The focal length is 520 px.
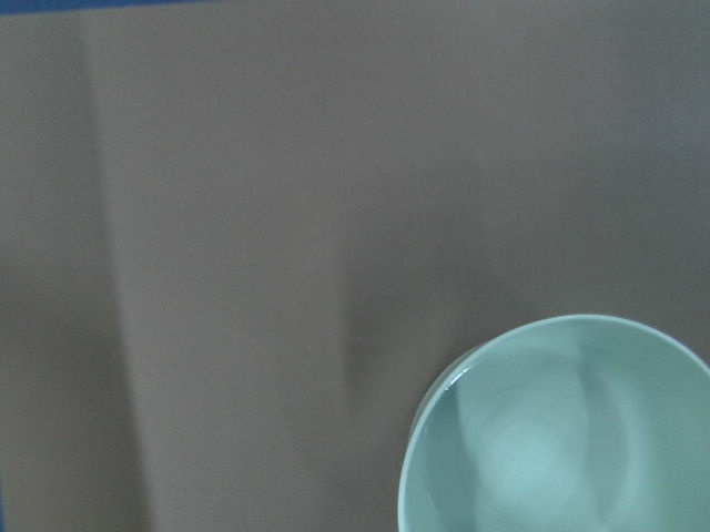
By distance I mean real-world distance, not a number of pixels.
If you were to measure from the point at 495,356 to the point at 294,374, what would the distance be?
0.080 meters

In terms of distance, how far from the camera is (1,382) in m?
0.191

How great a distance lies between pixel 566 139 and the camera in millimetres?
213

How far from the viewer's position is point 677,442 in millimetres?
192

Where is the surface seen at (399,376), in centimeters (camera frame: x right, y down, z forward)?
(1.8, 4.2, 20.4)

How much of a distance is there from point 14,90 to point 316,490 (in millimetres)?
192

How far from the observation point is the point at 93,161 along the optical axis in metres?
0.196

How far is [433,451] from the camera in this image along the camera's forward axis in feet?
0.664

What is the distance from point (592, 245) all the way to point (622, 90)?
0.067m

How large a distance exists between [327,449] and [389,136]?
0.126 m

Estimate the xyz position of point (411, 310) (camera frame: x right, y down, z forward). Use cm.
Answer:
(2.2, 1.7, 20.5)

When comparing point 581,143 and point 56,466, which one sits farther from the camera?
point 581,143

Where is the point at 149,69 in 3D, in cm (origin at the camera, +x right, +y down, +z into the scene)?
(-8.0, -7.7, 19.9)

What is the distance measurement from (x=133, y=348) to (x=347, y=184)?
103mm

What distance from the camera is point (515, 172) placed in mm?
211

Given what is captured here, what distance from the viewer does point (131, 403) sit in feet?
0.639

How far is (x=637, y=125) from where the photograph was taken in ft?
0.708

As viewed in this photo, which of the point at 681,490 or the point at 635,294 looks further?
the point at 635,294

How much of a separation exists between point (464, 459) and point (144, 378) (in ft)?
0.420

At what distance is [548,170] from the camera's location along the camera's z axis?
0.212 meters
